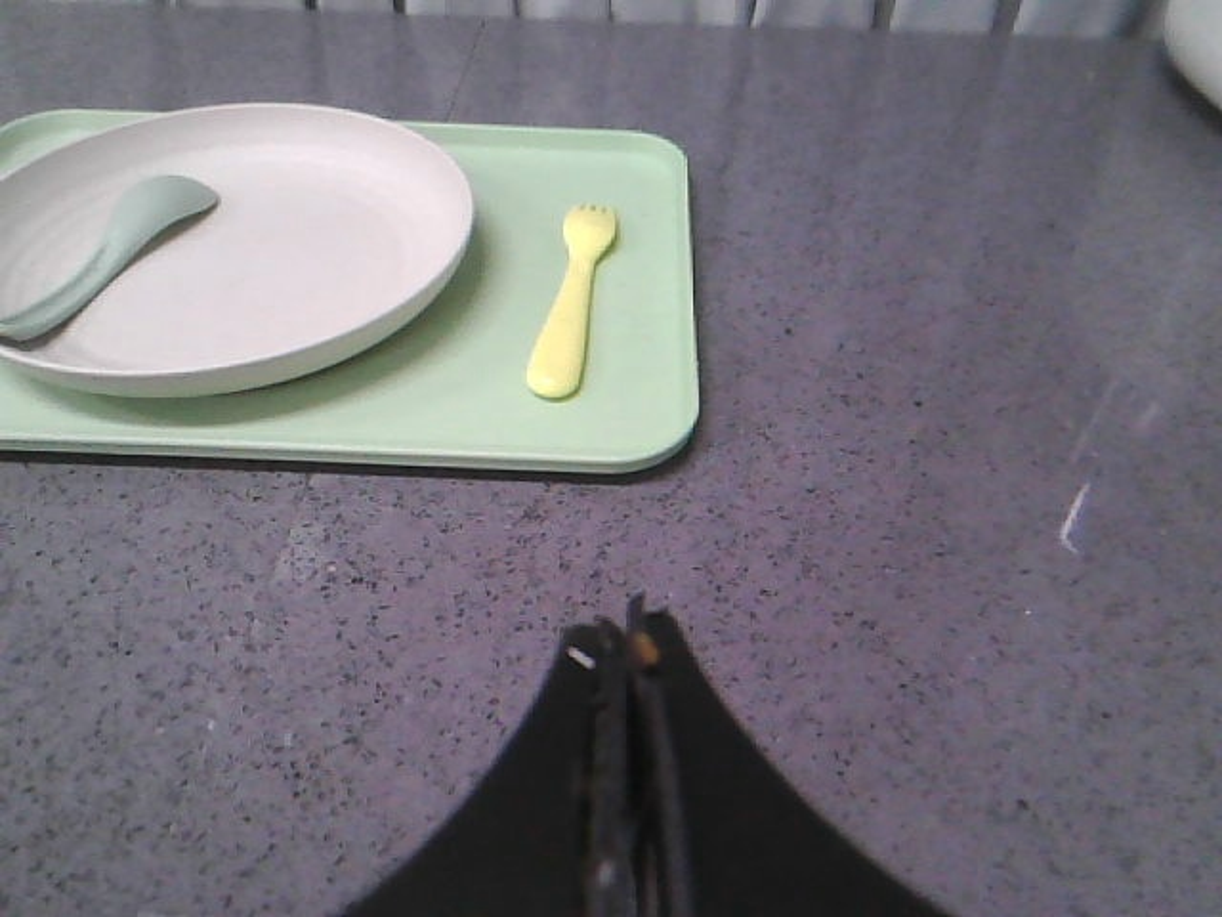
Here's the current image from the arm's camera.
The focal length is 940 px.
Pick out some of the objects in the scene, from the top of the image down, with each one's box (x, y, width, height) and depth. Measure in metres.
1. white plate: [0, 103, 474, 292]; 0.469 m
2. green cutting board: [0, 111, 699, 363]; 0.384 m
3. gray-green spoon: [0, 176, 220, 166]; 0.452 m
4. yellow plastic fork: [525, 206, 92, 193]; 0.391 m

